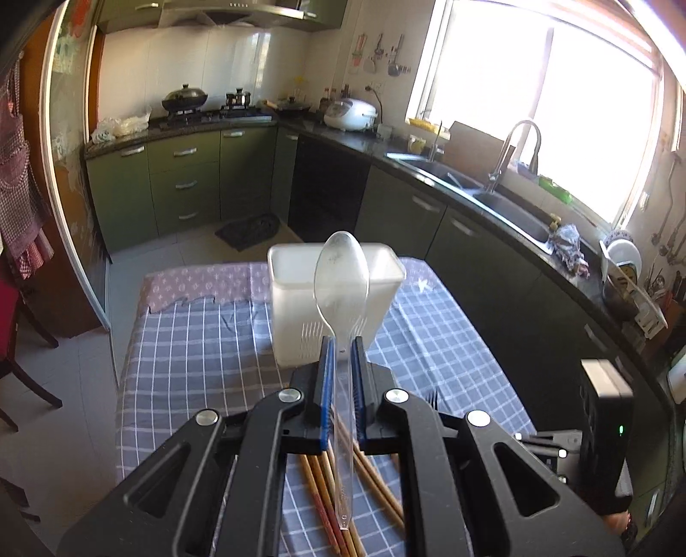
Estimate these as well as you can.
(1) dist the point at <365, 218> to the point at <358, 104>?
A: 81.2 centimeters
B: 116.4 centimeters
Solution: A
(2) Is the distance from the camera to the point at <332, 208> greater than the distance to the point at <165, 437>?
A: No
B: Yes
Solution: B
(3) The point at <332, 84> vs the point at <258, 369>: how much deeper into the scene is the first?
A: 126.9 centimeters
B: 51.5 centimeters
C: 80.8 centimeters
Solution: A
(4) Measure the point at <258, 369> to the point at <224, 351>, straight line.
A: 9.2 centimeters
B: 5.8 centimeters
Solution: B
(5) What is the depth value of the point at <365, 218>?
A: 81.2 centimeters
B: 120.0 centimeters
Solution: B
